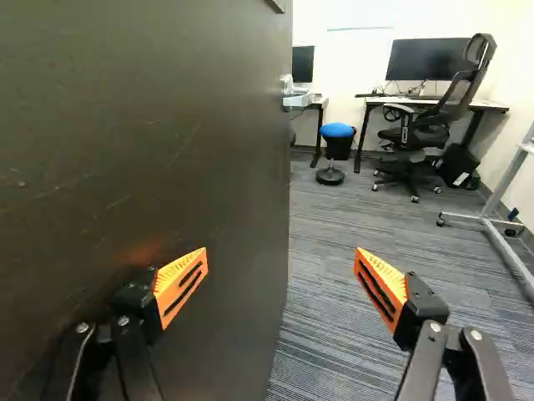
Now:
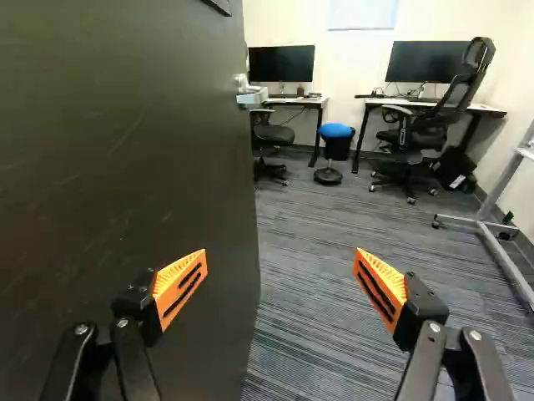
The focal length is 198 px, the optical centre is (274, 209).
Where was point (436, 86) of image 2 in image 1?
[437, 83]
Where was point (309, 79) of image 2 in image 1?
[309, 80]
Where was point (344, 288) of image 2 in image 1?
[349, 289]
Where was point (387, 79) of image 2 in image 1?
[387, 78]
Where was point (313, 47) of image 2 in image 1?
[312, 47]
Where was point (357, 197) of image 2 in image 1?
[360, 197]
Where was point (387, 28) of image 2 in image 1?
[387, 27]
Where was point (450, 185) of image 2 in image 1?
[454, 183]
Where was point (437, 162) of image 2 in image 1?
[440, 160]
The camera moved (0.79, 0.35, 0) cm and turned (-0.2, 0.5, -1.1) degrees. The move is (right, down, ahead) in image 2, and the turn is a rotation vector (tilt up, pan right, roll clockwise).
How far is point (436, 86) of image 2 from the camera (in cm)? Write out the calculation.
In image 1: (437, 83)
Lens distortion: small
Corrected for the turn = (437, 83) rotated by (0.2, -0.5, 1.1) degrees = (437, 86)
Parallax in x = 437 - 436 = 1 px, too small to triangulate
Estimated depth: about 209.6 cm
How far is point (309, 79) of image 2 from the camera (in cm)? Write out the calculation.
In image 1: (309, 80)
Lens distortion: small
Corrected for the turn = (309, 80) rotated by (0.2, -0.5, 1.1) degrees = (310, 80)
Parallax in x = 310 - 309 = 1 px, too small to triangulate
Estimated depth: about 239.7 cm
